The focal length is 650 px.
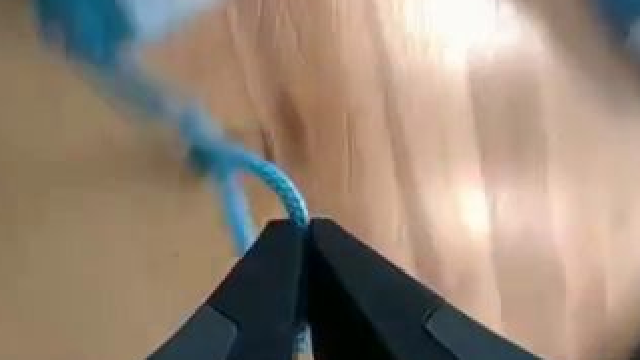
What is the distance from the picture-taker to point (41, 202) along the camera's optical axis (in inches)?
4.90

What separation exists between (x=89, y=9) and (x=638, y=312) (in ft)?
1.21

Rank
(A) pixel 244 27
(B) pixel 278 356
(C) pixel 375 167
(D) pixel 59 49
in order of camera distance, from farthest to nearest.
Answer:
(C) pixel 375 167
(A) pixel 244 27
(D) pixel 59 49
(B) pixel 278 356

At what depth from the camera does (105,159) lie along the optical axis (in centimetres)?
13.3

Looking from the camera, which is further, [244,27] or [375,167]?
[375,167]

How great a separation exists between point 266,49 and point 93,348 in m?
0.08

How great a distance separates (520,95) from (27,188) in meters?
0.20

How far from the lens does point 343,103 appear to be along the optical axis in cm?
18.8

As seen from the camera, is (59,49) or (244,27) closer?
(59,49)

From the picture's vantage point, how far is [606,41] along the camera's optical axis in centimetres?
30.9

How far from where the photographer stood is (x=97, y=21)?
12.2cm

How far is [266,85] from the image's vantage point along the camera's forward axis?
6.51 inches

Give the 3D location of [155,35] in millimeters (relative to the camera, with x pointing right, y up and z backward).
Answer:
(-34, 30, -130)

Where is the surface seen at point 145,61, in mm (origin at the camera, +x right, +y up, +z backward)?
(-38, 26, -137)

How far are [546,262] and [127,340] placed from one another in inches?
8.26

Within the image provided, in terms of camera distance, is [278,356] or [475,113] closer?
[278,356]

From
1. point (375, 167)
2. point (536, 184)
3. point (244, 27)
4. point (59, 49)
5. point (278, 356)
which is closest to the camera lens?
point (278, 356)

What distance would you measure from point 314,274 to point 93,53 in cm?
6.8

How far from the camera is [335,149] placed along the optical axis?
0.19m

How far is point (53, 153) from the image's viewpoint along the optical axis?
0.12 m

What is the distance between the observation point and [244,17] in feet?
0.52

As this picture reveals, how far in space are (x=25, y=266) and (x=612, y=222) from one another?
0.30 meters

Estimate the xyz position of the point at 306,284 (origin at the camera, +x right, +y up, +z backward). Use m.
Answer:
(-0.002, -0.014, -0.091)
